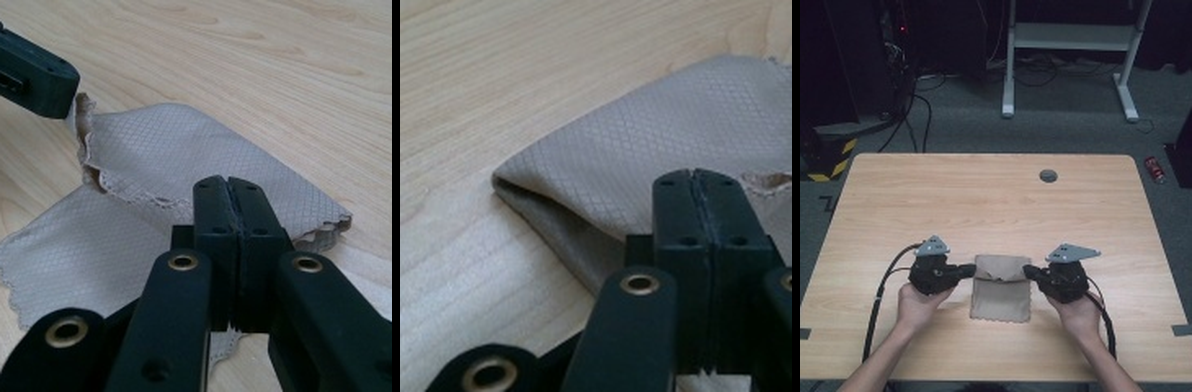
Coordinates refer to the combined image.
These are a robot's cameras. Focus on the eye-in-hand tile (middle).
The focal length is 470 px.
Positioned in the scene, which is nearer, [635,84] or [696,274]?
[696,274]

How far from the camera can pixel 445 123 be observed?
182 mm

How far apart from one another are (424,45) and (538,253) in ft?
0.351

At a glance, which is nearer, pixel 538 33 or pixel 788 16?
pixel 538 33

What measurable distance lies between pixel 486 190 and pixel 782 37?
0.202 metres

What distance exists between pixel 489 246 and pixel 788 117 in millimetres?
109

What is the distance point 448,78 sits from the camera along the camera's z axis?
0.643 ft

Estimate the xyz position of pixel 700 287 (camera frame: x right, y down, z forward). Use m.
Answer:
(0.018, 0.015, 0.078)

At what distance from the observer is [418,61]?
7.80 inches

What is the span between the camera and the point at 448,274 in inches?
5.92

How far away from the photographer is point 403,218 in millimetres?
158

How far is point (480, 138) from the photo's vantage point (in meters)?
0.182

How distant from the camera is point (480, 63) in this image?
20.4cm

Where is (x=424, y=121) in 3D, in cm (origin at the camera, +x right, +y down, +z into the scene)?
(-6.3, -2.8, 18.1)

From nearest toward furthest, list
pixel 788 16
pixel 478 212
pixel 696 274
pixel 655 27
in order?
pixel 696 274
pixel 478 212
pixel 655 27
pixel 788 16

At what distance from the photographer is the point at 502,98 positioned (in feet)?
0.642

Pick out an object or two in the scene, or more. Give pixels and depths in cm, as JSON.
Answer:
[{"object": "cloth", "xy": [750, 119], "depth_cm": 15.1}]

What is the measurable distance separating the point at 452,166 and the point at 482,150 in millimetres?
13
